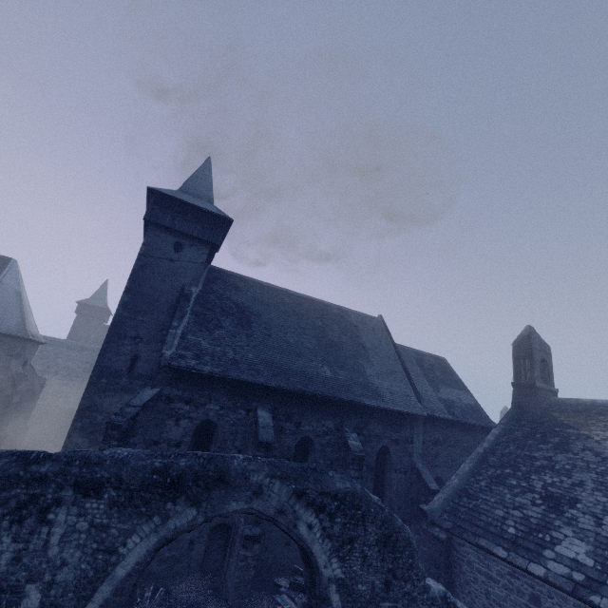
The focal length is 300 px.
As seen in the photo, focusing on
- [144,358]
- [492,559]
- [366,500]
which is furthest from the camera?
[144,358]

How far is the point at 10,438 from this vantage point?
739 inches

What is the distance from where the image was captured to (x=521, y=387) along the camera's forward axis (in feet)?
55.1

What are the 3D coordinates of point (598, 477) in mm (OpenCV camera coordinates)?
(10787, 6340, 11117)

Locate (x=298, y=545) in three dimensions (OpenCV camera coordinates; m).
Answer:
(-0.15, 6.90, 8.67)

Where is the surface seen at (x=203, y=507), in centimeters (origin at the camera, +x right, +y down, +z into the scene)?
(-252, 512, 763)

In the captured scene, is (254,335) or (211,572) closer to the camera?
(211,572)

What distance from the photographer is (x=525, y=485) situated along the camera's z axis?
12.3 metres

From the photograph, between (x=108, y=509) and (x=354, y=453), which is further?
(x=354, y=453)

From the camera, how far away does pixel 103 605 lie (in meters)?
6.59

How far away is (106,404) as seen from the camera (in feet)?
41.5

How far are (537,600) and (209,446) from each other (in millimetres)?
11809

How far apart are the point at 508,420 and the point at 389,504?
771cm

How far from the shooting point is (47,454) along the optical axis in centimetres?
700

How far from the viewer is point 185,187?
1733cm

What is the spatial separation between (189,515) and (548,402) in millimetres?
17723

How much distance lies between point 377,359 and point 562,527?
9.89 metres

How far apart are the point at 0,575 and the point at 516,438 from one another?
1863cm

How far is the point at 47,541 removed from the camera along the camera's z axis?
6.51 metres

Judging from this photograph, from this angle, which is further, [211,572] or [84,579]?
[211,572]

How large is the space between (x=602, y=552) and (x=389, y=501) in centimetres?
752

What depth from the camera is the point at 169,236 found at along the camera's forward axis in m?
15.5

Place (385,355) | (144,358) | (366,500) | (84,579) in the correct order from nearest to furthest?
1. (84,579)
2. (366,500)
3. (144,358)
4. (385,355)
